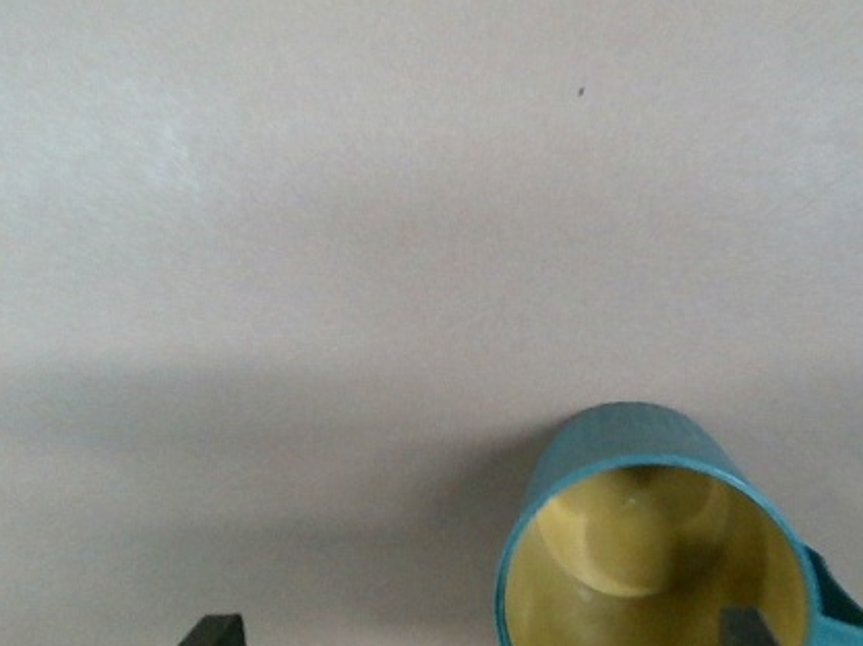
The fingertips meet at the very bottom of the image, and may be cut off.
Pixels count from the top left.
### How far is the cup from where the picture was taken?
287 mm

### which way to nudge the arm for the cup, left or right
right

